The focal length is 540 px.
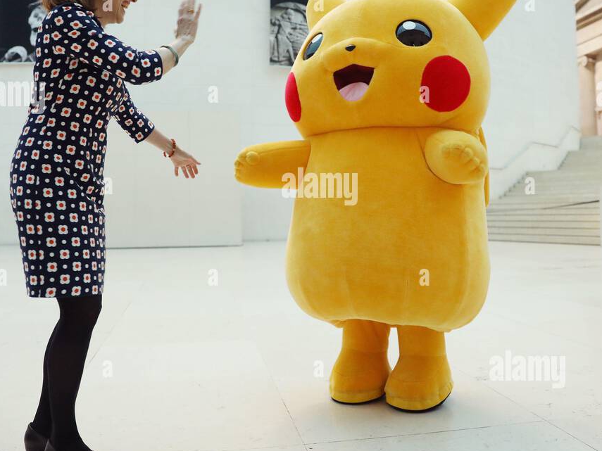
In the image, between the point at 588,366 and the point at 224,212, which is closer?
the point at 588,366

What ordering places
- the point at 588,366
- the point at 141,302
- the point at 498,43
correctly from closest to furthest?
the point at 588,366 → the point at 141,302 → the point at 498,43

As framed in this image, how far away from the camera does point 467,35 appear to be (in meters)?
1.97

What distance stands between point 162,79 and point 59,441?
11.4m

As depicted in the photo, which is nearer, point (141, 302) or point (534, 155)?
point (141, 302)

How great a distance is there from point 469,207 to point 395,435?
849mm

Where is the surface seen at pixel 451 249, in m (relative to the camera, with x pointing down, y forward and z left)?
(0.08, 1.86, -0.53)

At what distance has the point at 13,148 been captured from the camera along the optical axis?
12.3m

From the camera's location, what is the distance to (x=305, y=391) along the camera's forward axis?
235 cm

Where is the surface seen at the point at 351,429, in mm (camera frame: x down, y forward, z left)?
(726, 1915, -182)

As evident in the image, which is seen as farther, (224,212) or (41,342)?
(224,212)

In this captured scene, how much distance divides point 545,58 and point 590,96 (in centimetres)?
1270

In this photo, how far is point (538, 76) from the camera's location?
16.0 metres

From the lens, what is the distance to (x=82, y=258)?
157cm

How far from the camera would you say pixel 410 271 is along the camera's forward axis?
183cm

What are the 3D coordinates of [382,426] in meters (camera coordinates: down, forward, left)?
(0.72, 1.93, -0.30)

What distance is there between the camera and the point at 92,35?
4.92ft

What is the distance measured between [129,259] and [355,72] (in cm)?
703

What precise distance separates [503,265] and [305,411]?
5.30 meters

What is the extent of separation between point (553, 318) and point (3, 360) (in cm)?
342

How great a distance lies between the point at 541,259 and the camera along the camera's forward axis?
729cm

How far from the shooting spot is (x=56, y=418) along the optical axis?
162 cm

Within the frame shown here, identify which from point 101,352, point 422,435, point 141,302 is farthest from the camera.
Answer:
point 141,302
